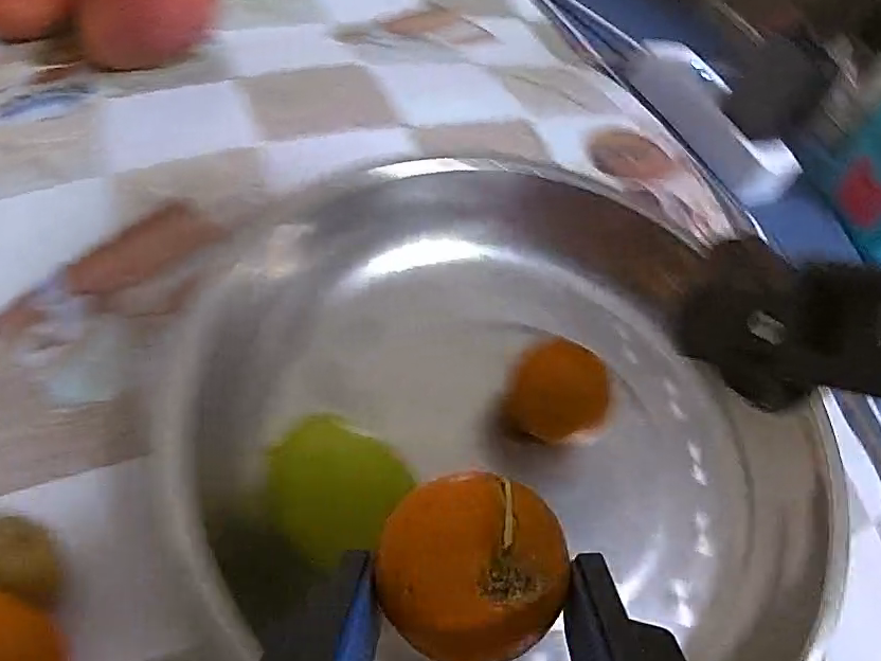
the small orange width estimate (cm):
3.4
the green fruit or the round steel bowl nearer camera:
green fruit
